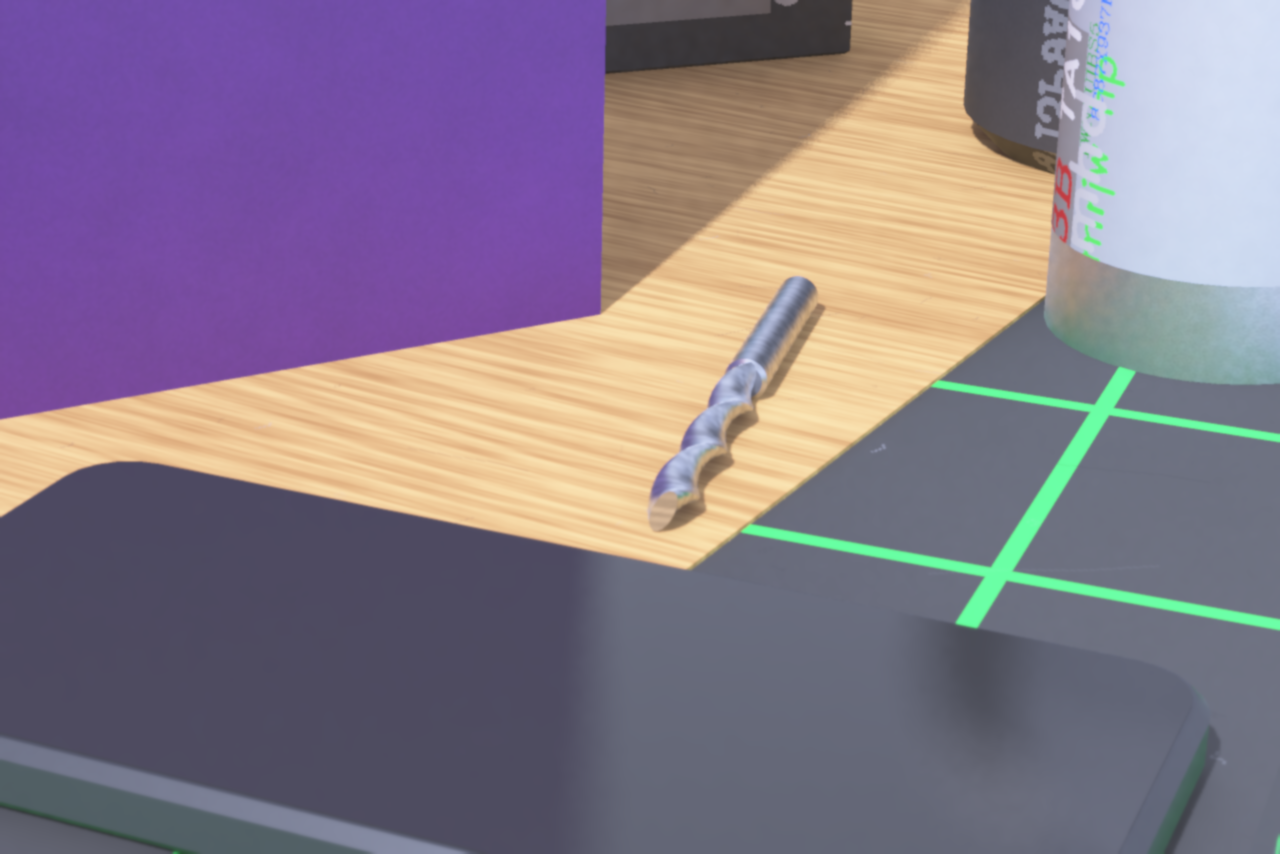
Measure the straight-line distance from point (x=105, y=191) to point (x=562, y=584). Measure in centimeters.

9.9 centimeters

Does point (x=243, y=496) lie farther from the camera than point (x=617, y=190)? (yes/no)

no

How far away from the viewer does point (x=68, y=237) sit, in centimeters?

36.7 centimeters

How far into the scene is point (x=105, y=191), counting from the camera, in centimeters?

36.7 centimeters

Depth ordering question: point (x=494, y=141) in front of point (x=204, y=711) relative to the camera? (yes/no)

no

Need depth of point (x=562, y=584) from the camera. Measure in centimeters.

30.9 centimeters

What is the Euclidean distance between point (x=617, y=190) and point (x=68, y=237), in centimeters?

12.8 centimeters

